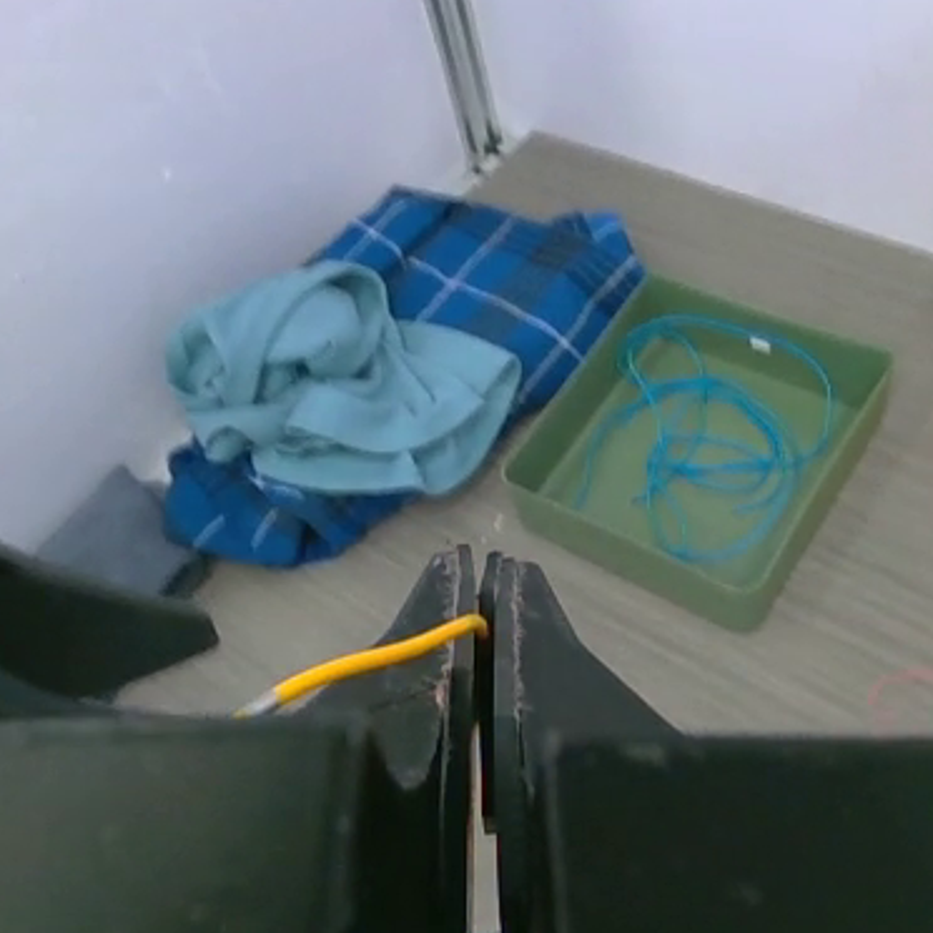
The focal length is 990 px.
Would a gripper starting at the left edge of the image have more or less risk of hitting the blue cloth located at (297,374) than one at the right edge? Answer: more
In a list sorted by decreasing x-coordinate, would an object exactly at the image centre come before or after the blue cloth located at (297,374)? Answer: before
